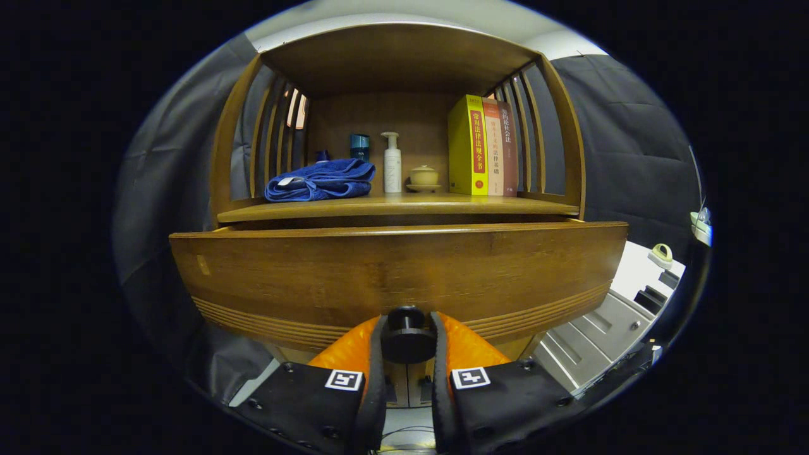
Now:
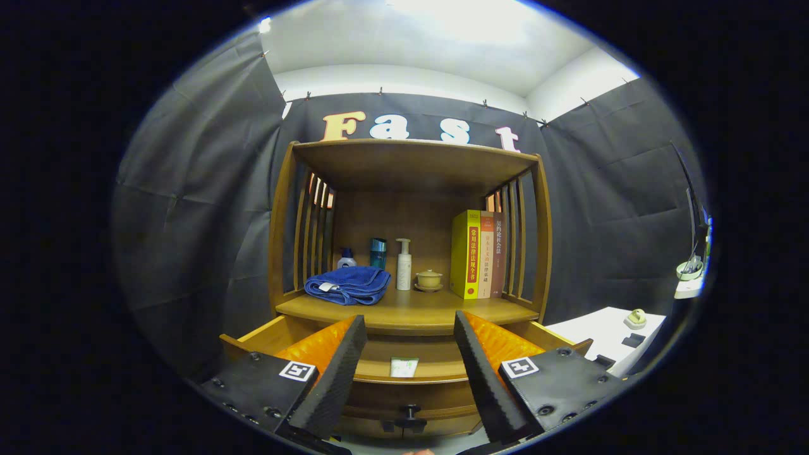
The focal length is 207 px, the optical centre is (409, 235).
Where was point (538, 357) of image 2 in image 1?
on the gripper
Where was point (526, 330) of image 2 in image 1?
[562, 230]
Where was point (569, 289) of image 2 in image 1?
hidden
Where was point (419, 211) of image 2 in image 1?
[407, 108]
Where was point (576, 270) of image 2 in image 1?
hidden
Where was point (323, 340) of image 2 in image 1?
on the gripper
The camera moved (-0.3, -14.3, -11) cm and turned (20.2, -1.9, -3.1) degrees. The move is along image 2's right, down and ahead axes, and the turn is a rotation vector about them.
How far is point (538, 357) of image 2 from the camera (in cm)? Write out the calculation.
Same point in image 1: it moves with the camera, so can't triangulate
Depth ≈ 6.1 cm
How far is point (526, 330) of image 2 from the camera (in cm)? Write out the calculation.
Same point in image 1: (562, 230)
Lens distortion: too large to triangulate
Depth ≈ 35.1 cm
